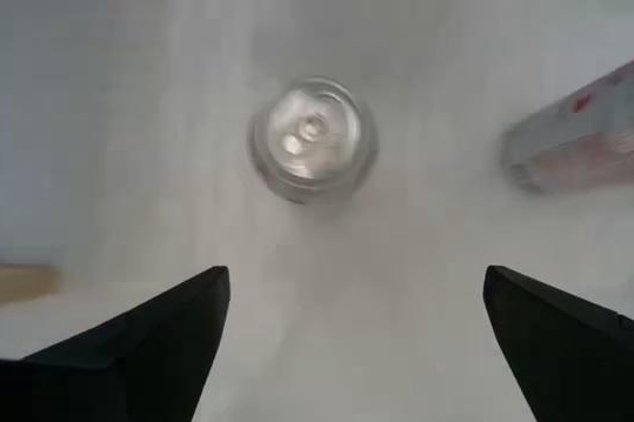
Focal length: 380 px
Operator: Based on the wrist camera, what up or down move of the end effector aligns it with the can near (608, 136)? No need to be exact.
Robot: up: 3cm
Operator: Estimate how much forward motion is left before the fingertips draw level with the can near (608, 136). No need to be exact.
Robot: about 10cm
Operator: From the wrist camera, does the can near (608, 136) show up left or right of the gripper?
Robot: right
